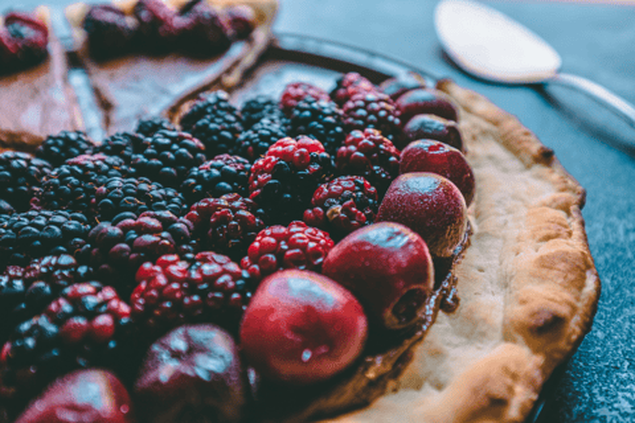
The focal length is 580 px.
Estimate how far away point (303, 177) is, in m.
0.130
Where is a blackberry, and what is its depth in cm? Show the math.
Position in the image: (191, 292)
Opposite edges: (130, 299), (255, 284)
Apparent size = √((255 - 130)² + (299 - 284)²) = 126 px
Real size ≈ 2.4 cm
Depth = focal length · real size / apparent size = 580 · 2.4 / 126 = 11.0 cm
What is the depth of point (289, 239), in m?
0.118
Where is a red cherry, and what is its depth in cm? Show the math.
Position in the image: (302, 328)
Opposite edges: (241, 331), (367, 325)
Apparent size = √((367 - 241)² + (331 - 325)²) = 126 px
Real size ≈ 2.2 cm
Depth = focal length · real size / apparent size = 580 · 2.2 / 126 = 10.1 cm
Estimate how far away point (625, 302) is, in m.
0.150
